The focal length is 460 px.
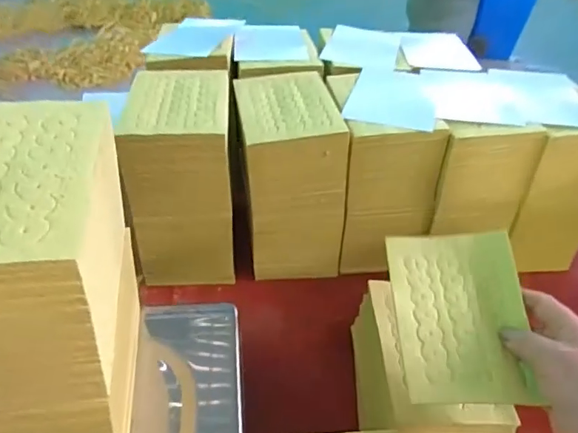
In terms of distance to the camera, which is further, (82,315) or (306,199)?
(306,199)

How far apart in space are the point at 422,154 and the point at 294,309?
255 millimetres

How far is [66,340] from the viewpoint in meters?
0.247

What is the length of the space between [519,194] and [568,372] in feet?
1.043

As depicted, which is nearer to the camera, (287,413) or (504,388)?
(504,388)

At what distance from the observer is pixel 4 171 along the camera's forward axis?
266 millimetres

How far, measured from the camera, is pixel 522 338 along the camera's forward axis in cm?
37.3

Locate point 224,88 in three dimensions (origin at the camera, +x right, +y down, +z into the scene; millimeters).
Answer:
(-82, -164, 592)

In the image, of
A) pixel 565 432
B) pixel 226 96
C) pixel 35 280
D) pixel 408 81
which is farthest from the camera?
pixel 408 81

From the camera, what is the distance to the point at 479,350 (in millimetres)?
388

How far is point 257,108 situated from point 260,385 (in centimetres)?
33.2

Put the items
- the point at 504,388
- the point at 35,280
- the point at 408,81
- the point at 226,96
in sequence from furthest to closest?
1. the point at 408,81
2. the point at 226,96
3. the point at 504,388
4. the point at 35,280

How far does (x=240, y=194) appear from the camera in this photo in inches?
23.62

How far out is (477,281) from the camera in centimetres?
43.0

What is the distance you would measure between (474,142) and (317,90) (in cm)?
20.1

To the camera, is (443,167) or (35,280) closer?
(35,280)

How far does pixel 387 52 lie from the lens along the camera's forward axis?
2.338 feet

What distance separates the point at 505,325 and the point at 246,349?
30.5cm

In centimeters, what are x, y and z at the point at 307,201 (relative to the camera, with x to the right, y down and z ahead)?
(2.3, -1.9, 57.1)

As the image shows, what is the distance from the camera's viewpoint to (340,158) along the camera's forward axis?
1.761 ft

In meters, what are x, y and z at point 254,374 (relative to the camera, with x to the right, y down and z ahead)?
(-0.041, 0.189, 0.553)

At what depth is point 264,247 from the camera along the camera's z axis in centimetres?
60.2

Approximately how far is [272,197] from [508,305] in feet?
0.921
